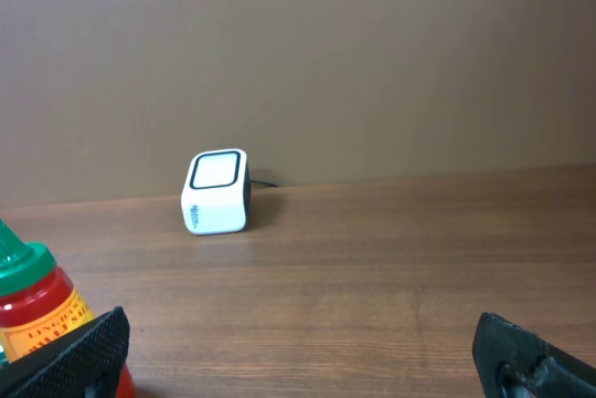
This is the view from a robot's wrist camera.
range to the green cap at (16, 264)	20cm.
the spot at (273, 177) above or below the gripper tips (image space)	Above.
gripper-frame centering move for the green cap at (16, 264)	Left 16cm, down 5cm.
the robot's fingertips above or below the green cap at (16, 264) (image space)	Below.
